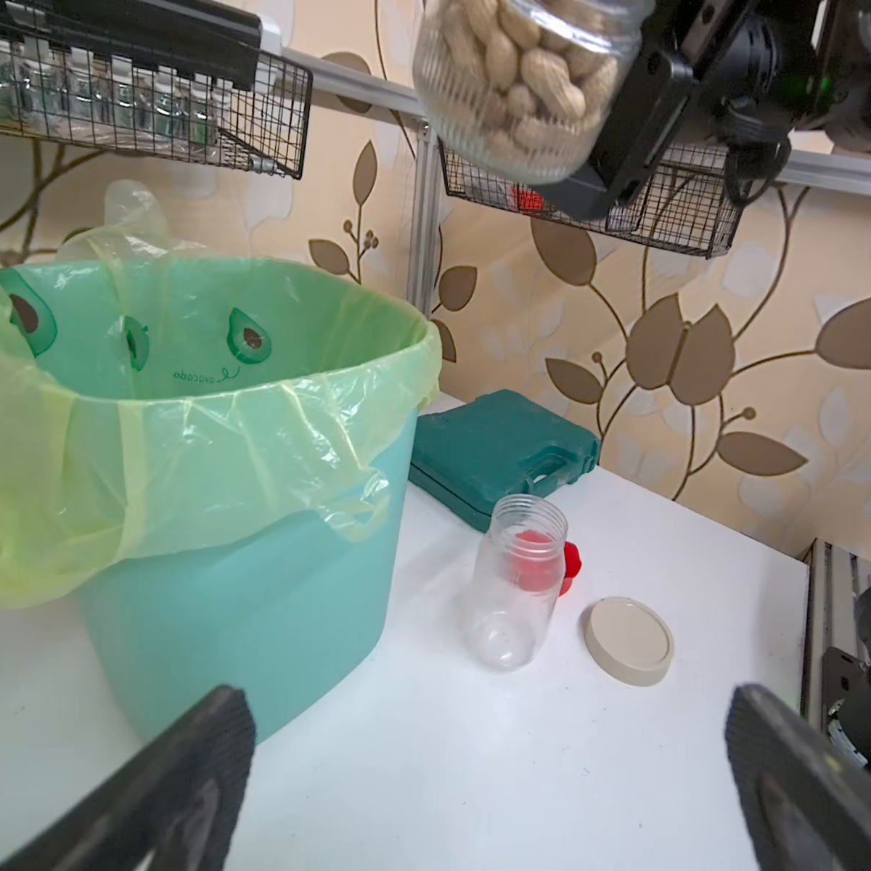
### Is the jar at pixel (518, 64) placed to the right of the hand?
Yes

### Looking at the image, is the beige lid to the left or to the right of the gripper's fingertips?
right

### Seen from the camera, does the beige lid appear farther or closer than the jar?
farther

